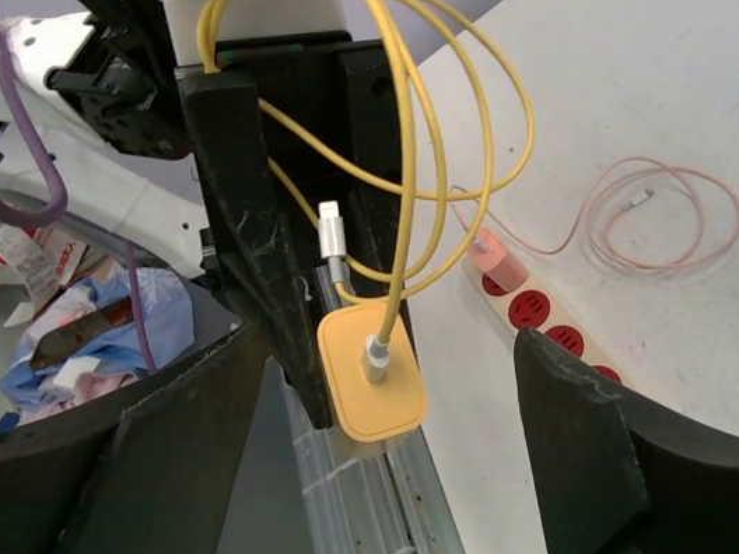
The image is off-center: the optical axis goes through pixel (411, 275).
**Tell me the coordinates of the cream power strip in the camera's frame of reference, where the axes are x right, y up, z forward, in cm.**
(10.1, -2.5, 46.4)

